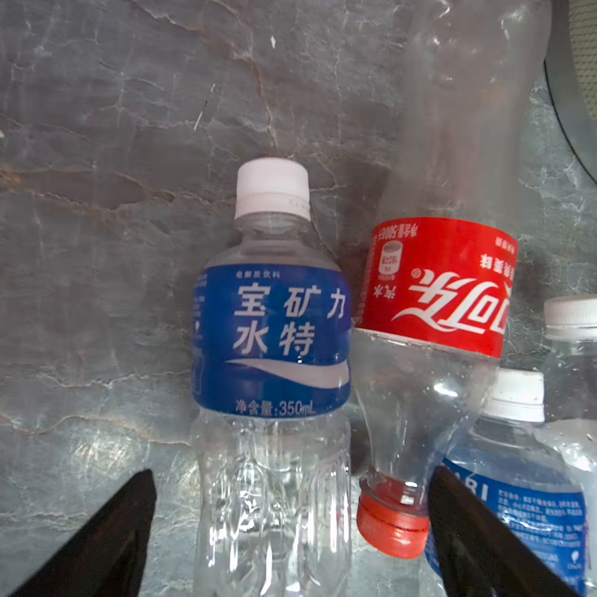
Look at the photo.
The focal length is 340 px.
Question: Could you tell me how far to the left or right the red-label cola bottle at column 435, row 289 is from the fingers (millimetres)?
Answer: 56 right

Question: Find the gripper-frame vertical offset from the pointing axis to the red-label cola bottle at column 435, row 289. Use millimetres.
Answer: 33 up

Question: What planar move lines the claw up with the blue-label bottle at column 271, row 342, no forward motion (millimetres)?
Answer: 5 left, then 26 up

Question: Teleop check — nudging the hand 35 millimeters forward, would it still be short of the red-label cola bottle at column 435, row 289? Answer yes or no.
Answer: yes

